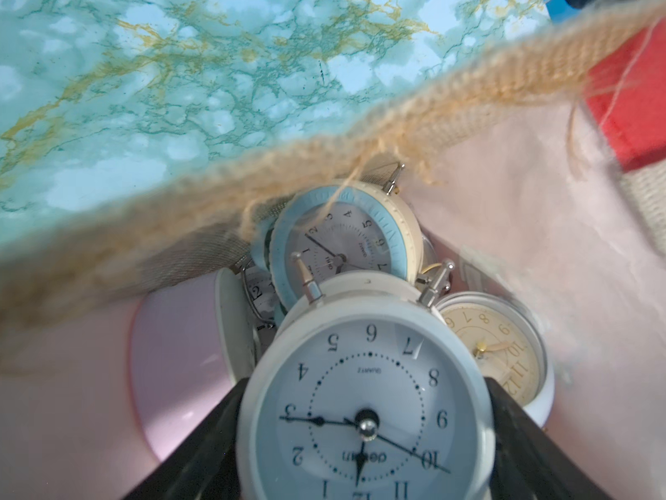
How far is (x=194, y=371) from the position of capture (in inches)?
5.27

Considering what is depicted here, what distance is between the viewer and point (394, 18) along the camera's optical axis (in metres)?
0.305

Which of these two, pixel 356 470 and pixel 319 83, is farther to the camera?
pixel 319 83

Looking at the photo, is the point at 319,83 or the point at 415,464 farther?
the point at 319,83

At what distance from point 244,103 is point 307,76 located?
2.73 inches

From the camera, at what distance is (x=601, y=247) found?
98 millimetres

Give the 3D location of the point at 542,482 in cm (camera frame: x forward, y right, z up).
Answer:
(6.1, 4.8, -4.9)

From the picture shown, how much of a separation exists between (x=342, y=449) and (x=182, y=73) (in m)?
0.304

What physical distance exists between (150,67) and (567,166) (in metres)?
0.321

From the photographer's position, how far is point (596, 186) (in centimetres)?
8.5

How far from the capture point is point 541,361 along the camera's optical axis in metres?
0.157

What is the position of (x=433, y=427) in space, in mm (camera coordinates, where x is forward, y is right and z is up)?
(93, 34, -55)

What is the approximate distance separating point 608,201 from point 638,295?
0.146ft

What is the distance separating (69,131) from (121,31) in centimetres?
9.3

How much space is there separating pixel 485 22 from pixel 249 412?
451mm

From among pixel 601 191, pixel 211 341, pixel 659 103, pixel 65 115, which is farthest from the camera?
pixel 65 115

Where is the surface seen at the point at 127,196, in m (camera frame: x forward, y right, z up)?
(0.251, -0.170, 0.043)

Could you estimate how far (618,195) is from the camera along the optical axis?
0.082m

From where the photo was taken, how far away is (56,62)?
0.247m

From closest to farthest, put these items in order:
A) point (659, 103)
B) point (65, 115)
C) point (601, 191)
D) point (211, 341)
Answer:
point (659, 103), point (601, 191), point (211, 341), point (65, 115)

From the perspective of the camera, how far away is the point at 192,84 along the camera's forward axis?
26.3cm

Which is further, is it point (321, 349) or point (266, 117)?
point (266, 117)

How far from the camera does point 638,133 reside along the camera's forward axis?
0.070 meters
